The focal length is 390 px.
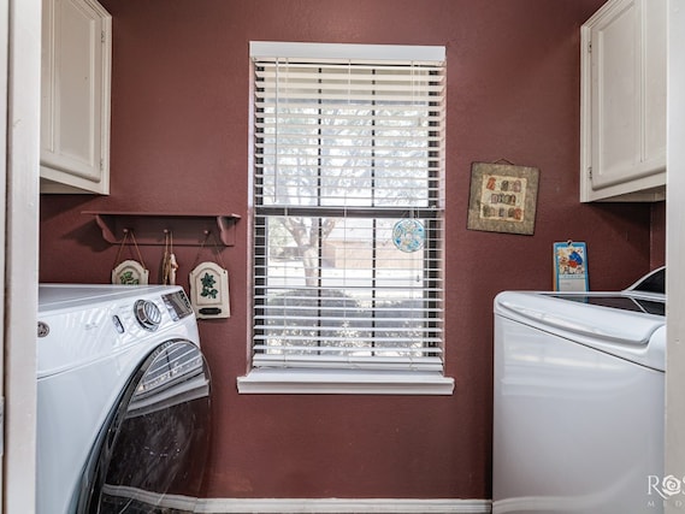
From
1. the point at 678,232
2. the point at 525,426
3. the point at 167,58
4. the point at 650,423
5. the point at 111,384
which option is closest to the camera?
the point at 678,232

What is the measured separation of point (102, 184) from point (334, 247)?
3.08ft

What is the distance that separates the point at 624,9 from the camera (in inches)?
53.2

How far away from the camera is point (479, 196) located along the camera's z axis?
5.23 ft

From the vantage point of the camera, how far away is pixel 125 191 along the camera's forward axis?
1563 millimetres

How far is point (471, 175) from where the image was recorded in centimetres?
159

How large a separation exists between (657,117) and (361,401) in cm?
141

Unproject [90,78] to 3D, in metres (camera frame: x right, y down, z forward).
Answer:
(-0.92, -0.65, 1.44)

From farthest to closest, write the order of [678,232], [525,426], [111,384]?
1. [525,426]
2. [111,384]
3. [678,232]

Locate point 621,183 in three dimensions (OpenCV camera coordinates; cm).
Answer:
(100, -26, 141)

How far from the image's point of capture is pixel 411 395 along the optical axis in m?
1.58

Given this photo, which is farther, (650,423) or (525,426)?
(525,426)

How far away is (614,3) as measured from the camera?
1390 millimetres

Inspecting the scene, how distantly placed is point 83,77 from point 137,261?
690 millimetres

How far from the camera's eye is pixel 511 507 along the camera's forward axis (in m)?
1.25

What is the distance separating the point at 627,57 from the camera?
1.35 m

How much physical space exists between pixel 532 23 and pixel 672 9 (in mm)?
1398

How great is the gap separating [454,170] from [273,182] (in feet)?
2.45

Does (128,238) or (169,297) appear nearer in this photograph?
(169,297)

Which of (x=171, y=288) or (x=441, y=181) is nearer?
(x=171, y=288)

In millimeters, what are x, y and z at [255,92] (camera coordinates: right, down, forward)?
(-357, -680, 1618)

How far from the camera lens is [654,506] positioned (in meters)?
0.66

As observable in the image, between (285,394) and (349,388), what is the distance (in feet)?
0.84
